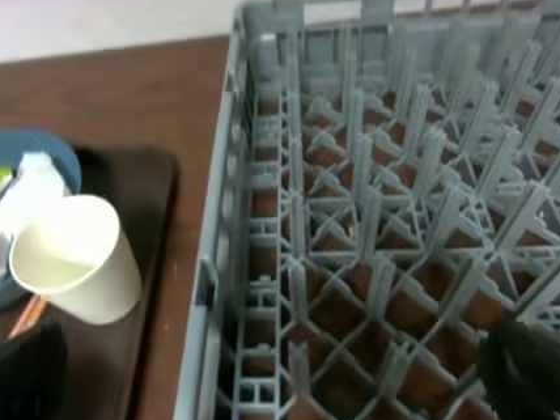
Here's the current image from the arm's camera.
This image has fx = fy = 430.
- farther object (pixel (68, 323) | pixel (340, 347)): pixel (68, 323)
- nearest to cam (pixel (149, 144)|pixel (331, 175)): pixel (331, 175)
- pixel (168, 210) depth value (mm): 403
